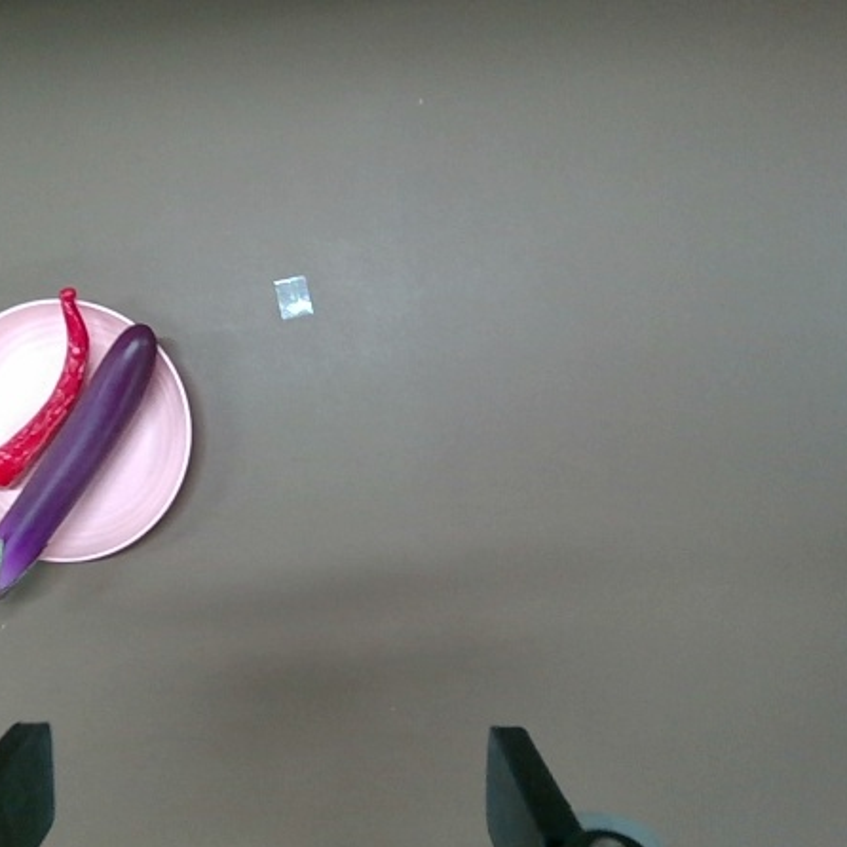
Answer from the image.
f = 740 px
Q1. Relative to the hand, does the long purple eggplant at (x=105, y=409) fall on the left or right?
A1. left

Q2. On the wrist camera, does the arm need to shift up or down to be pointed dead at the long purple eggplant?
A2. up

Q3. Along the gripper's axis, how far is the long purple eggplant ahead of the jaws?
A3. 0.375 metres

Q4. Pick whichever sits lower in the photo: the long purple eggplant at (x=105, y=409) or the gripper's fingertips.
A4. the gripper's fingertips

